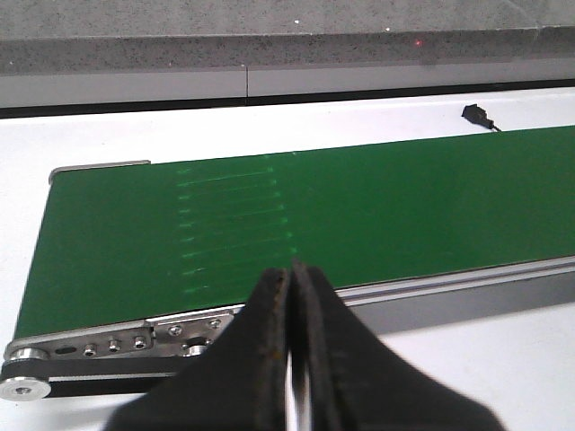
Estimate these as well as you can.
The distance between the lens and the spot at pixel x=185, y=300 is 28.5cm.
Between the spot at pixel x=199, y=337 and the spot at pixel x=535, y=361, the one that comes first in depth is the spot at pixel x=199, y=337.
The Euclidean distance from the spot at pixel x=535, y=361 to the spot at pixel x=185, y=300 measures 26.5cm.
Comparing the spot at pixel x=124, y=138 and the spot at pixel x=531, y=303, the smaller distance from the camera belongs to the spot at pixel x=531, y=303.
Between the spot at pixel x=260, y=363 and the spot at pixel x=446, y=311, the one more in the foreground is the spot at pixel x=260, y=363.
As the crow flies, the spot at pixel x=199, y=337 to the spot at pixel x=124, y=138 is 29.8cm.
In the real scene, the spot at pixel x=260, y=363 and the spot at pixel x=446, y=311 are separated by 33.1cm, point to point.
